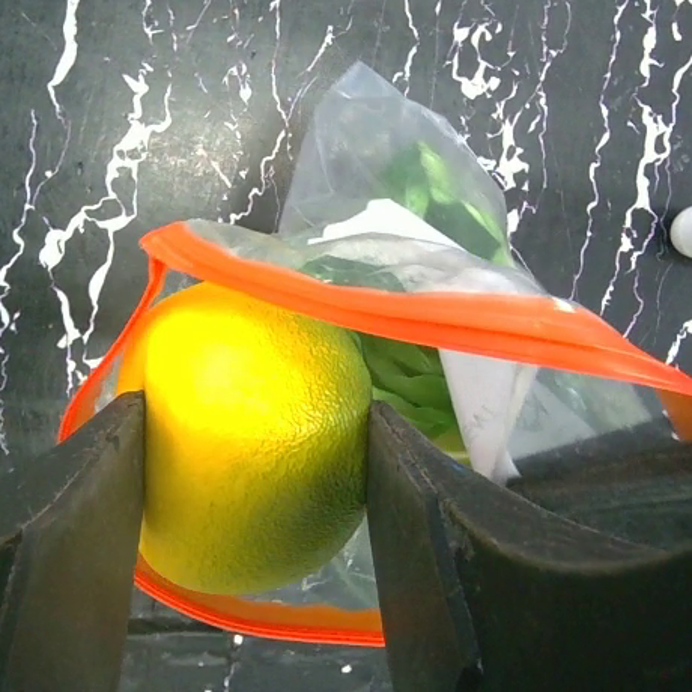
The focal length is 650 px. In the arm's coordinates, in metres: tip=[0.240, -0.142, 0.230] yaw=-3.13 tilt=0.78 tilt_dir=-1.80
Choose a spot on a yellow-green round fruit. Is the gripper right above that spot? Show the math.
Yellow-green round fruit: pixel (241, 378)
Where the gripper would land: (254, 414)
Error right in the picture ~ -0.007 m
Error up in the picture ~ 0.012 m
Picture right, in the arm's axes = (cos(yaw), sin(yaw)) = (cos(-3.13), sin(-3.13)) = (-1.000, -0.012)
Picture up, in the arm's axes = (-sin(yaw), cos(yaw)) = (0.012, -1.000)
Move = error right * picture right + error up * picture up = -0.007 * (-1.000, -0.012) + 0.012 * (0.012, -1.000) = (0.007, -0.012) m
Goal = tip + move = (0.240, -0.142) + (0.007, -0.012) = (0.247, -0.154) m
Distance to move = sqrt(0.007**2 + (-0.012)**2) = 0.014 m
Lined up (within 0.02 m)? 0.014 < 0.02, so yes
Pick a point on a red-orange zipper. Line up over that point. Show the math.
Red-orange zipper: pixel (482, 321)
Where the gripper would land: (254, 414)
Error right in the picture ~ 0.027 m
Error up in the picture ~ 0.026 m
Picture right, in the arm's axes = (cos(yaw), sin(yaw)) = (cos(-3.13), sin(-3.13)) = (-1.000, -0.012)
Picture up, in the arm's axes = (-sin(yaw), cos(yaw)) = (0.012, -1.000)
Move = error right * picture right + error up * picture up = 0.027 * (-1.000, -0.012) + 0.026 * (0.012, -1.000) = (-0.027, -0.026) m
Goal = tip + move = (0.240, -0.142) + (-0.027, -0.026) = (0.213, -0.168) m
Distance to move = sqrt((-0.027)**2 + (-0.026)**2) = 0.037 m
Already lined up (within 0.02 m)? 0.037 >= 0.02, so no
